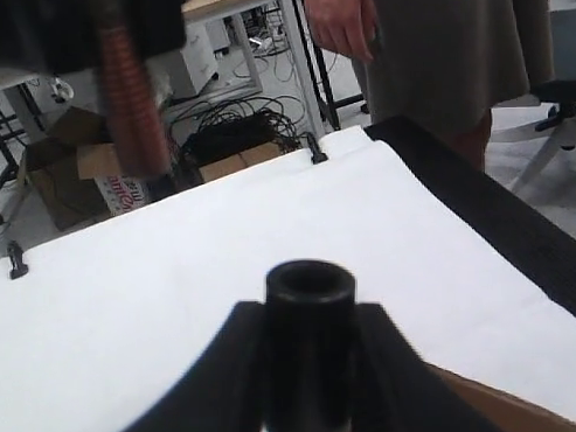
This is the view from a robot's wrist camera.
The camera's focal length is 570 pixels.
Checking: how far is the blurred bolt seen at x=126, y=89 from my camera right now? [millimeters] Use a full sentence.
In camera coordinates, the blurred bolt seen at x=126, y=89 has a depth of 100 mm.
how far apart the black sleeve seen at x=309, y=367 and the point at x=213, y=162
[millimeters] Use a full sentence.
The vector from the black sleeve seen at x=309, y=367 to the point at x=213, y=162 has a length of 2099 mm.
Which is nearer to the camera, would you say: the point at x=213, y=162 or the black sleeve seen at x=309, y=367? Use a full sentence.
Comparing how far the point at x=213, y=162 and the black sleeve seen at x=309, y=367 are from the camera, the nearer is the black sleeve seen at x=309, y=367.
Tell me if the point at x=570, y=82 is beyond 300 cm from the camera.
No.
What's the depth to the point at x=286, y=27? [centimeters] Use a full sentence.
The distance from the camera to the point at x=286, y=27 is 191.6 cm.
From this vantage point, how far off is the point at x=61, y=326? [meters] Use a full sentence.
The point at x=61, y=326 is at a depth of 0.629 m.
